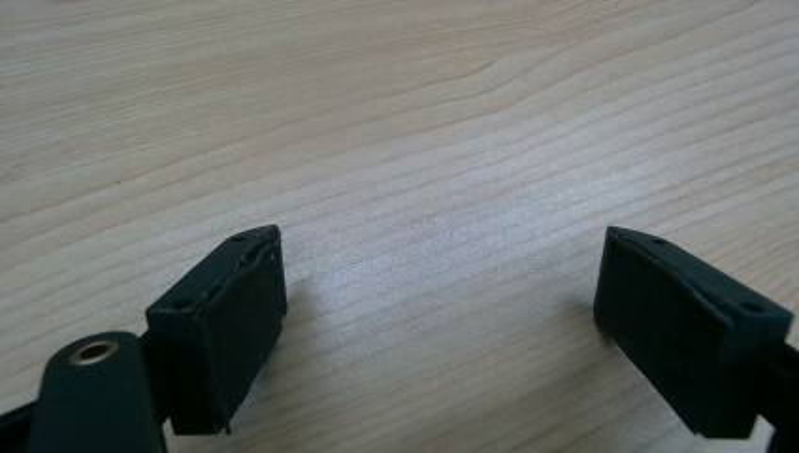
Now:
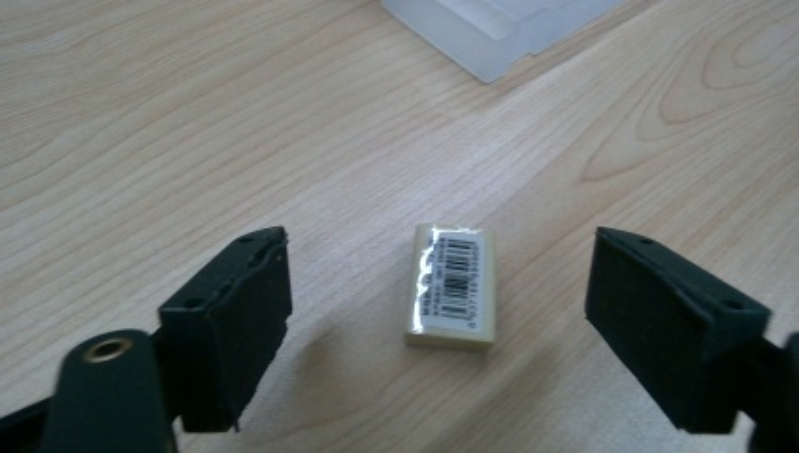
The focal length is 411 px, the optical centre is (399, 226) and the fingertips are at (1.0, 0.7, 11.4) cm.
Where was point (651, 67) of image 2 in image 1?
out of view
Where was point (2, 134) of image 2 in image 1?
[444, 48]
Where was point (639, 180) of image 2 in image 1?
out of view
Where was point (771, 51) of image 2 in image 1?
out of view
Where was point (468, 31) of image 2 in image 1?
out of view
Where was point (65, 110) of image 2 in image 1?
[497, 36]
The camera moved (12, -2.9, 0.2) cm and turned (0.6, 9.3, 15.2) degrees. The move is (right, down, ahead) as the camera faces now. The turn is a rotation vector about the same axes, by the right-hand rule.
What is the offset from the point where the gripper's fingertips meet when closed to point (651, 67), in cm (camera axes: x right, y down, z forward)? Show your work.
Same point in image 1: out of view, so can't triangulate
Depth ≈ 16.9 cm
Right of the camera ≈ 10.5 cm
Down from the camera ≈ -6.7 cm
From the fingertips = (right, down, depth) - fingertips = (10.5, -6.7, 16.9) - (1.0, 0.7, 11.4) = (9.5, -7.4, 5.5) cm
Is that point where the fingertips would close? no
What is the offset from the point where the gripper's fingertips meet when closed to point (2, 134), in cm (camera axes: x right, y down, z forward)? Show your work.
Same point in image 1: (444, 48)
Lens distortion: small
Without the rotation = (444, 48) rotated by (-0.6, -9.3, -15.2) degrees = (330, 55)
Shift in x = 330 - 2 = 328 px
Pixels from centre = 330 - 399 = -69 px
Depth = (focal length · move right - pixels from centre · move ahead) / shift = (411 · 12 - (-69) · 0.2) / 328 = (4932 - (-13.8)) / 328 = 4945.8 / 328 = 15.1 cm
Right of the camera = (x - centre x) · depth / focal length = (2 - 399) · 15.1 / 411 = -14.6 cm
Down from the camera = (y - centre y) · depth / focal length = (134 - 226) · 15.1 / 411 = -3.4 cm
From the fingertips = (right, down, depth) - fingertips = (-14.6, -3.4, 15.1) - (1.0, 0.7, 11.4) = (-15.6, -4.1, 3.7) cm
Is that point where the fingertips would close? no
